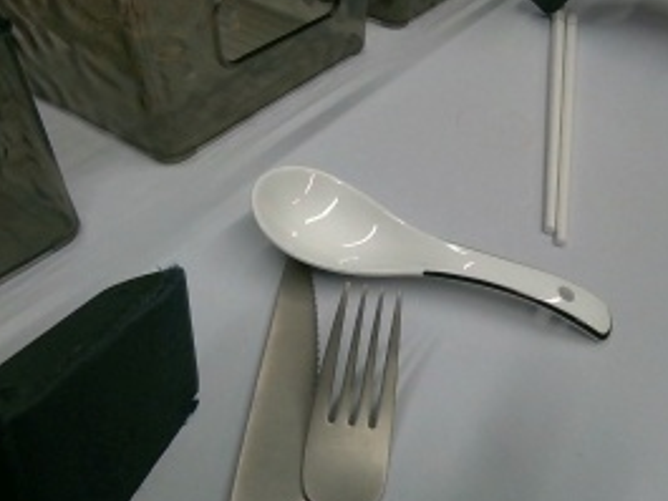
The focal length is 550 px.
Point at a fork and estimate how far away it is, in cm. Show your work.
Position in the image: (349, 436)
Edges: (313, 415), (393, 426)
Span in pixels = √((393 − 313)² + (426 − 415)²) = 81 px
Actual span ≈ 2.4 cm
Depth = focal length × actual span ÷ span in pixels = 550 × 2.4 ÷ 81 = 16.3 cm
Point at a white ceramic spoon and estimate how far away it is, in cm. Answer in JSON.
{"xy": [331, 227], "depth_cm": 20.5}
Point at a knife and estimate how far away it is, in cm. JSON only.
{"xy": [268, 499], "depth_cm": 14.3}
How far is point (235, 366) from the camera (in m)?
0.171
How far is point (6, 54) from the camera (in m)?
0.153
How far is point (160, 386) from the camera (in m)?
0.075
